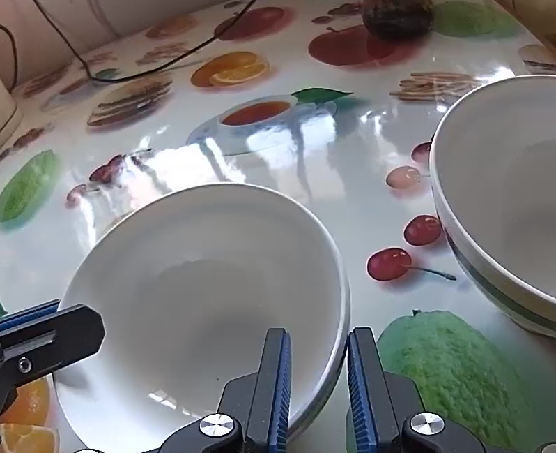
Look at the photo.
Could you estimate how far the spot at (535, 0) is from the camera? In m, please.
0.359 meters.

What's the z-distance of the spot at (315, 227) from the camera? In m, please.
0.143 meters.

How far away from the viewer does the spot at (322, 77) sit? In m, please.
0.321 meters.

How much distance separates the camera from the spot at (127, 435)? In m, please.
0.130 meters.

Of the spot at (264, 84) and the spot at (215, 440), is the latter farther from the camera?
No.

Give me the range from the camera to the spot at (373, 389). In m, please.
0.090 meters.

